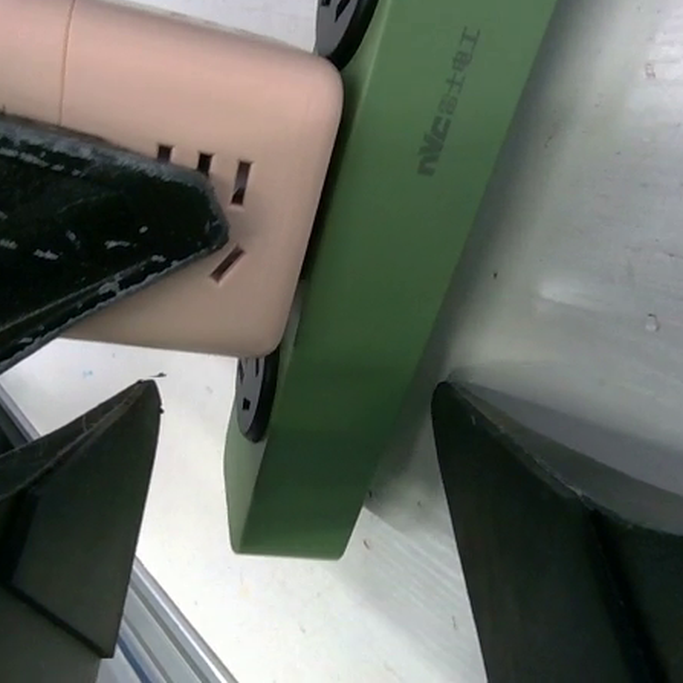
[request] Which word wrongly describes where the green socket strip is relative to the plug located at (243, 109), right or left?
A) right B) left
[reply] B
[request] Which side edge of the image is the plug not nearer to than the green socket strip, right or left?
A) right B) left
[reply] A
